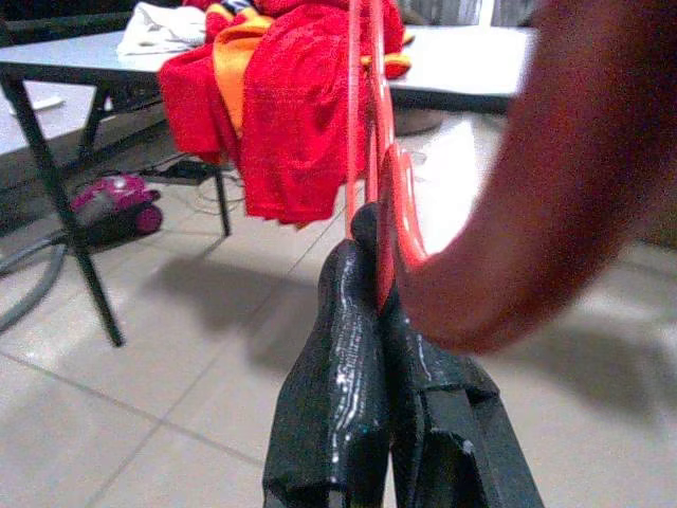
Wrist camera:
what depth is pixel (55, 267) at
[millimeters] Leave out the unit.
1263
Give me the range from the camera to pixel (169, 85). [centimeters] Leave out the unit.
57.5
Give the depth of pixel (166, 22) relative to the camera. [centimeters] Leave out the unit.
73.5
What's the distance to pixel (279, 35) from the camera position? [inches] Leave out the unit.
21.5
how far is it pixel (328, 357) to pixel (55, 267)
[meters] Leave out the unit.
1.462
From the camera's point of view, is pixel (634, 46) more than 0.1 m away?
no
